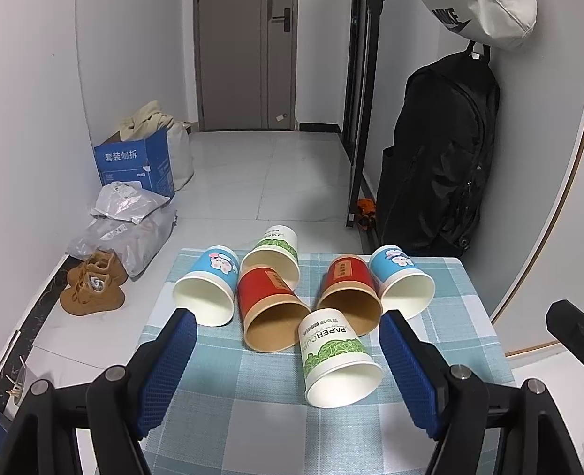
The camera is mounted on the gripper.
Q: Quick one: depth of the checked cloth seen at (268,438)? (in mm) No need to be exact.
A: 211
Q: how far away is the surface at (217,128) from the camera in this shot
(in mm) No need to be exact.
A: 2360
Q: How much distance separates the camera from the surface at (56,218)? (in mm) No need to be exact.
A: 812
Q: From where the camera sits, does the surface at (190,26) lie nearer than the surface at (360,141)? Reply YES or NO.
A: NO
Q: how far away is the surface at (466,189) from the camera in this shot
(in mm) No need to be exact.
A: 432
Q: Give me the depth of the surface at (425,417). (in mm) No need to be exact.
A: 64
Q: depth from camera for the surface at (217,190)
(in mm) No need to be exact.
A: 1467
